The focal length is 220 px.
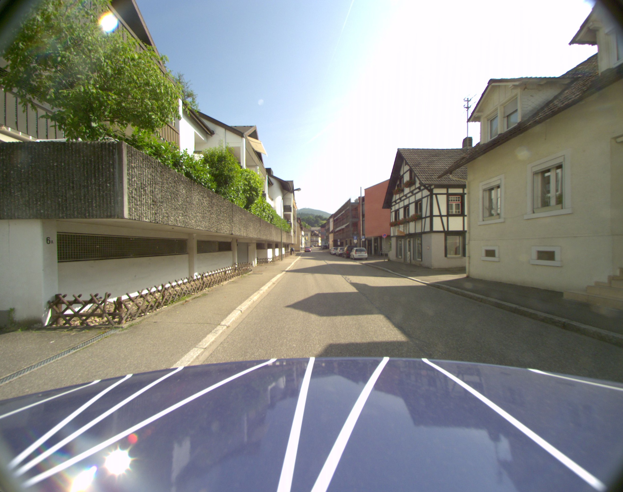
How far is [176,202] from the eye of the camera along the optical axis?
525cm

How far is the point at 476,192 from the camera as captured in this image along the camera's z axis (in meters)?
9.63

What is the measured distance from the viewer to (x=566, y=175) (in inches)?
242

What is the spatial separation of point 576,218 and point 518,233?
1741 millimetres

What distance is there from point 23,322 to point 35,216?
1.87m

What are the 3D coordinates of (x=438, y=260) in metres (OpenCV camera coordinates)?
(8.03, 0.79, 13.96)

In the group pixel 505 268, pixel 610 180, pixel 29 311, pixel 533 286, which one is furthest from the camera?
pixel 505 268

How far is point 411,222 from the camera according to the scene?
15.8 metres

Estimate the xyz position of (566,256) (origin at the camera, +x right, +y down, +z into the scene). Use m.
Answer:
(7.14, 0.22, 6.15)

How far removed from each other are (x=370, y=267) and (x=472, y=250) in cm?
890

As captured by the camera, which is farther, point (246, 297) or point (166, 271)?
point (166, 271)

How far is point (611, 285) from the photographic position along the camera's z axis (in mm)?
5244

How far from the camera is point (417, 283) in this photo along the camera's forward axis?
34.4ft

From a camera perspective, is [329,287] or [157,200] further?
[329,287]

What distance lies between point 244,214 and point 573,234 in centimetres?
1154

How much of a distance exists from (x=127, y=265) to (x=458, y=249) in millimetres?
17165

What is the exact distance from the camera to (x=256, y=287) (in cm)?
883

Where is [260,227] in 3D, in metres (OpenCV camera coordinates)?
(-3.33, -1.34, 13.86)

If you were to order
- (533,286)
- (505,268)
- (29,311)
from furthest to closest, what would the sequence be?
1. (505,268)
2. (533,286)
3. (29,311)

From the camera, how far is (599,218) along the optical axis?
17.9ft

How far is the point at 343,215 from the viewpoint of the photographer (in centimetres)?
5270

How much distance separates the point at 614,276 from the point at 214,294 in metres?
10.8

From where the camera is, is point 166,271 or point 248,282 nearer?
point 166,271
